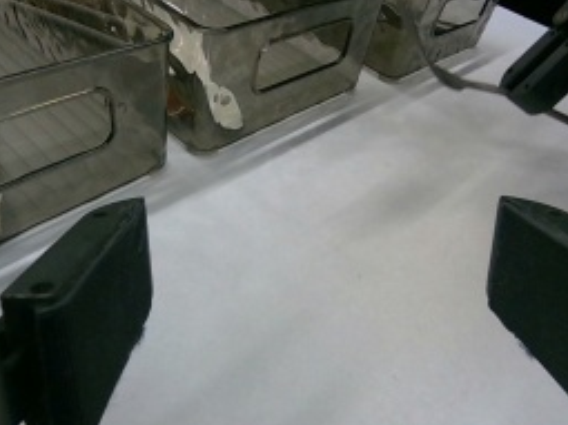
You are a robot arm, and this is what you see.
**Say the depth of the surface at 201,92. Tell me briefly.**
About 0.243 meters from the camera.

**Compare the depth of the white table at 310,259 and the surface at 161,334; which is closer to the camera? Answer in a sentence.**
The surface at 161,334 is in front.

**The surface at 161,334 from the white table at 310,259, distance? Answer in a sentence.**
It comes to 0.078 meters.

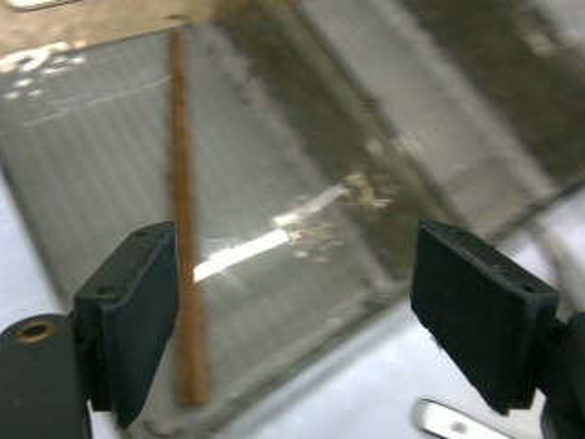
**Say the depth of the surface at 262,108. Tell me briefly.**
About 0.283 meters from the camera.

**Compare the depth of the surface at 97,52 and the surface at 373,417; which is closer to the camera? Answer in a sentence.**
The surface at 373,417 is in front.

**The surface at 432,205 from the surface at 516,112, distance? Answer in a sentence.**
It comes to 0.112 meters.

